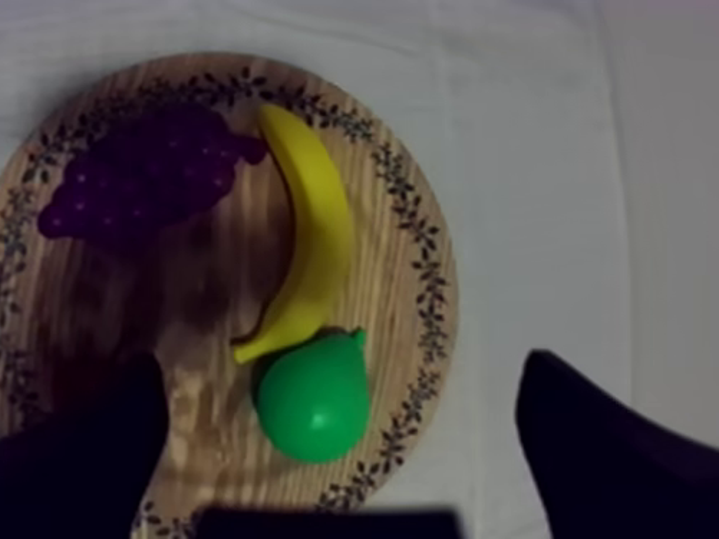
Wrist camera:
**Question:** Looking at the pear at column 316, row 397, how wide is it?
**Answer:** 6.3 centimetres

**Question:** How far is the banana at column 310, row 244 from where the picture was taken?
**Answer:** 30.6 centimetres

**Question:** Find the distance between the pear at column 316, row 397 and the camera.
**Answer:** 28.7 centimetres

